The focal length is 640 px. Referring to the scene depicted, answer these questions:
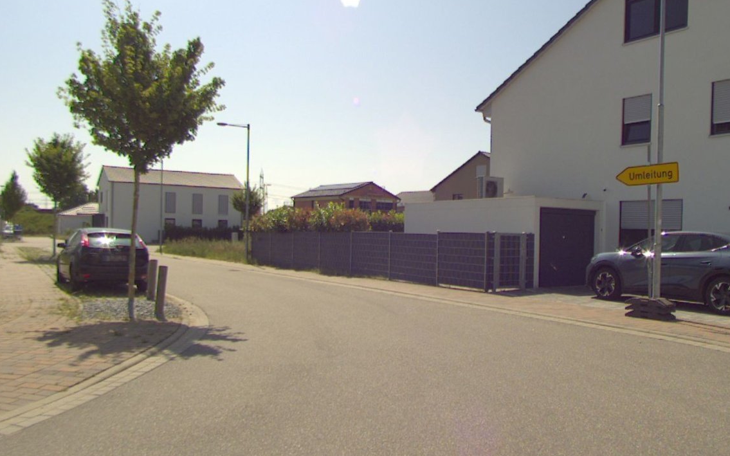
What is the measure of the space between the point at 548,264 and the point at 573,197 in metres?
1.97

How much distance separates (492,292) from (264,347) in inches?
312

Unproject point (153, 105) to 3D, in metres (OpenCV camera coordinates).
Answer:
(-3.85, -2.14, 11.87)

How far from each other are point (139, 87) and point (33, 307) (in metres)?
4.32

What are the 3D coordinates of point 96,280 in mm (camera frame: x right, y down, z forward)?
(-6424, 1205, 15576)

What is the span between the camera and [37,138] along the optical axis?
2901 cm

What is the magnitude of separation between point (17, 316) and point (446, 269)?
10475mm

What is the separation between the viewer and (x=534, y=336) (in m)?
9.36

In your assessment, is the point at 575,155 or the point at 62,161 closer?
the point at 575,155

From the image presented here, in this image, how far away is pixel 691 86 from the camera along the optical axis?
53.8 ft

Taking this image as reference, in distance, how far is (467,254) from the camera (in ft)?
55.0

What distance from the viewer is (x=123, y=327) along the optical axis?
32.9ft

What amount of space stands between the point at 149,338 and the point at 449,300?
23.0 feet

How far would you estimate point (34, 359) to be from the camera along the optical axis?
754 cm

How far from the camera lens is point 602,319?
35.8ft

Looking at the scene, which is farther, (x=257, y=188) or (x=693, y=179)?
(x=257, y=188)

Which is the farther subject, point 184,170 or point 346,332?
point 184,170

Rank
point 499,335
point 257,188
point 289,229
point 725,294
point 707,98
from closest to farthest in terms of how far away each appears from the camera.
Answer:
point 499,335 < point 725,294 < point 707,98 < point 289,229 < point 257,188

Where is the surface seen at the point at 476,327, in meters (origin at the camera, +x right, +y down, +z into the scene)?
(1.83, 1.55, 10.29)

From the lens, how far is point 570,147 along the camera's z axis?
19.7 metres

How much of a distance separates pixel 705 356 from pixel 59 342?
8.36m

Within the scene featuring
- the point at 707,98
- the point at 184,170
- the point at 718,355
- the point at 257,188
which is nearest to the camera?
the point at 718,355

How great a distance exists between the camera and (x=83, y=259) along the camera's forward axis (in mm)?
14878
